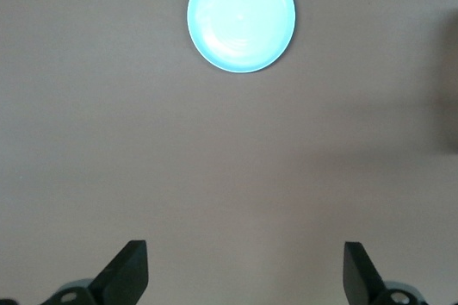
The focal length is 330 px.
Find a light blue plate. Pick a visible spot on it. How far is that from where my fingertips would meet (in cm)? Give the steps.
Where the fingertips would meet: at (245, 260), depth ≈ 16.4 cm
Light blue plate: at (241, 12), depth ≈ 57.7 cm
Ahead = object depth − fingertip depth = 57.7 − 16.4 = 41.3 cm
Right of the fingertips ≈ -3.2 cm
Down from the fingertips ≈ -27.4 cm
Total distance = √(ahead² + right² + down²) = √(41.3² + (-3.2)² + (-27.4)²) = 49.7 cm
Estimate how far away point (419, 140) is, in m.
0.611
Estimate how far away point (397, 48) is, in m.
0.582
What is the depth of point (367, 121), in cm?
60.9
